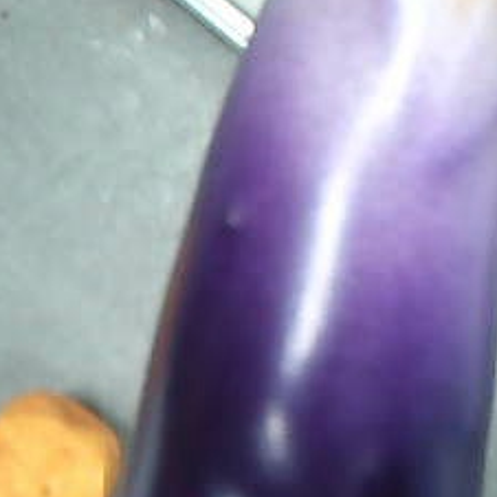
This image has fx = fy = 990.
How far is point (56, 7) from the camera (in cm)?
45.9
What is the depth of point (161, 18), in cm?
46.7
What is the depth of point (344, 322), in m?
0.086
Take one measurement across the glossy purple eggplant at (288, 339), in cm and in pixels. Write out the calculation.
Physical size ≈ 3.2 cm
Edge pixels: (160, 327), (495, 359)
Apparent size = sqrt((495 - 160)^2 + (359 - 327)^2) = 337 px
